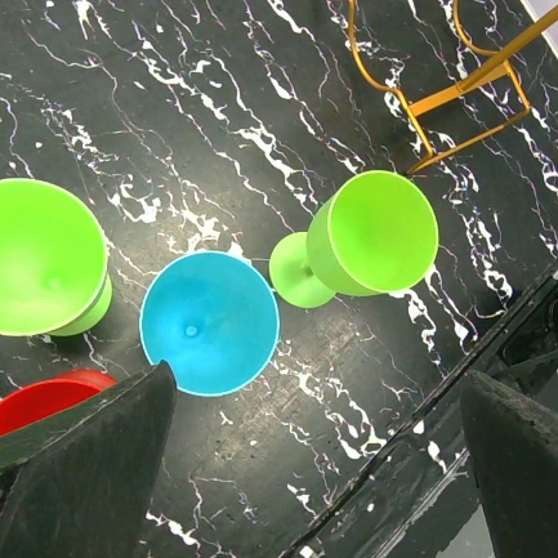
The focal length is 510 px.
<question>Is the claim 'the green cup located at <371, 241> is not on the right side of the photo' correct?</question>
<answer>no</answer>
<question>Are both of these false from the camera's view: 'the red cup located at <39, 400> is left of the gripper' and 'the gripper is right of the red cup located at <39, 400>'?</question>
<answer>no</answer>
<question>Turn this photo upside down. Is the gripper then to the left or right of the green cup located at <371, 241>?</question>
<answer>right</answer>
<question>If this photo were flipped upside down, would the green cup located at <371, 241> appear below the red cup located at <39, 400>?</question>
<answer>yes</answer>
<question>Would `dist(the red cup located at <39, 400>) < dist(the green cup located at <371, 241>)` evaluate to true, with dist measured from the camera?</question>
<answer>yes</answer>
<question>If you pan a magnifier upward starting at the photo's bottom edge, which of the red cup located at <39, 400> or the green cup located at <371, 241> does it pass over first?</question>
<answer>the red cup</answer>
